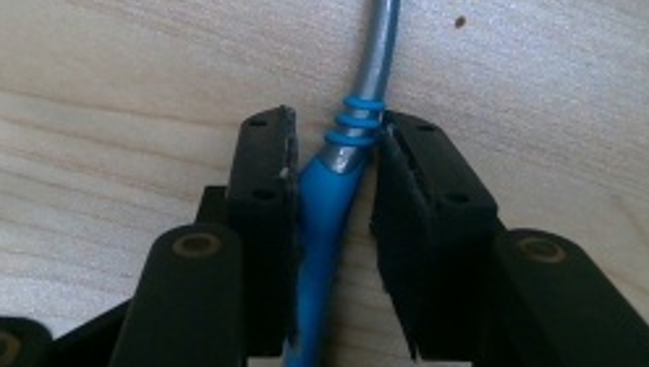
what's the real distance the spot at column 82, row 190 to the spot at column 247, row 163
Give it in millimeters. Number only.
46
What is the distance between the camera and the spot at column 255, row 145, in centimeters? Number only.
8.4
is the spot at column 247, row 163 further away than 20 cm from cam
No
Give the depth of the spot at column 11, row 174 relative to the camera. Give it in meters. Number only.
0.108
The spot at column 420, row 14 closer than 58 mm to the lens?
No
